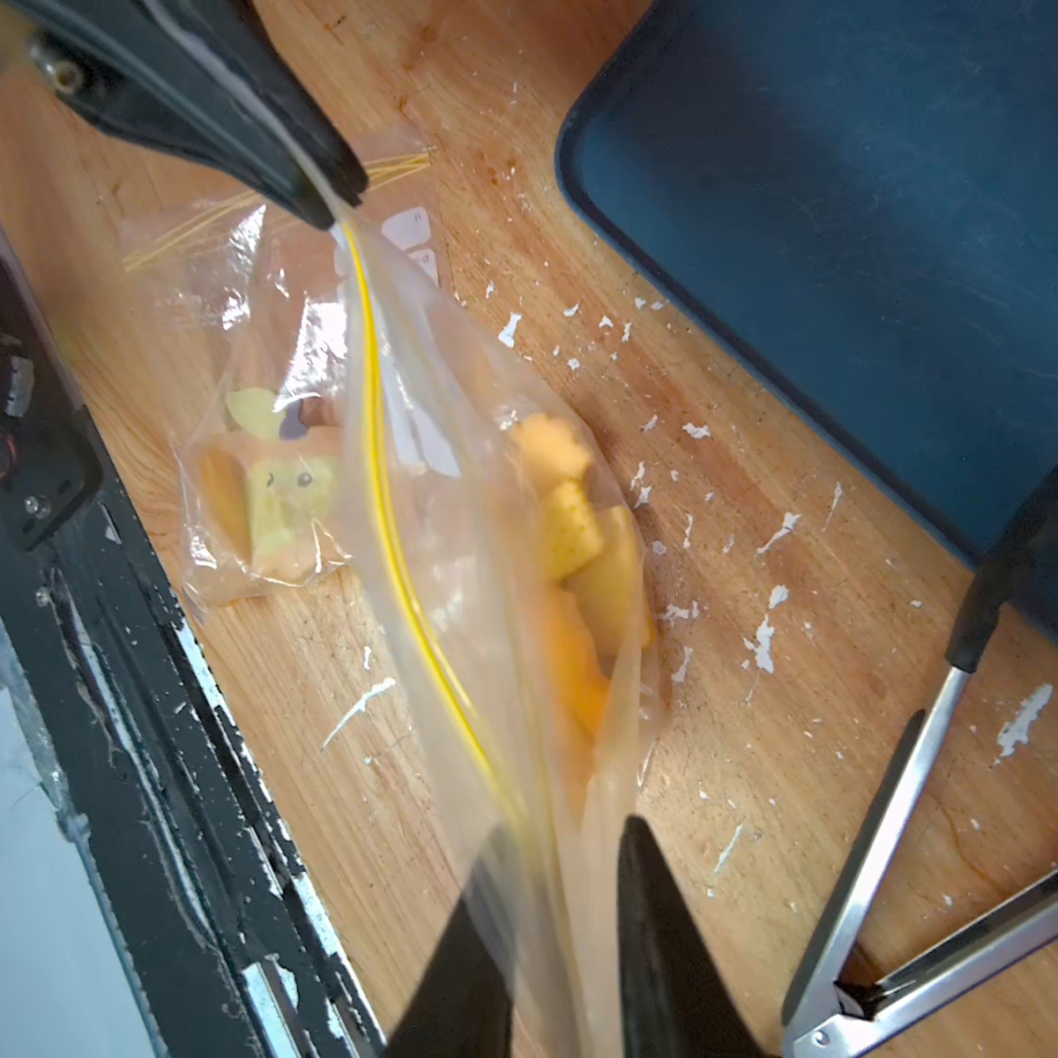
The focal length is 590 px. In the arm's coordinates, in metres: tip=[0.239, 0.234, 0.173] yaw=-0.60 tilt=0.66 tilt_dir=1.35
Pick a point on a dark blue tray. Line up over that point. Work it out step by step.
Dark blue tray: at (849, 170)
Spot straight below the gripper: (573, 854)
Gap right in the image ≈ 0.076 m
Gap up in the image ≈ 0.203 m
Image right, in the arm's axes = (cos(yaw), sin(yaw)) = (cos(-0.60), sin(-0.60)) = (0.825, -0.565)
Image up, in the arm's axes = (-sin(yaw), cos(yaw)) = (0.565, 0.825)
Move = gap right * image right + gap up * image up = 0.076 * (0.825, -0.565) + 0.203 * (0.565, 0.825) = (0.177, 0.125) m
New position = tip + move = (0.239, 0.234) + (0.177, 0.125) = (0.416, 0.359) m
Distance to move = sqrt(0.177^2 + 0.125^2) = 0.217 m
Lined up already (within 0.02 m)? 0.217 >= 0.02, so no
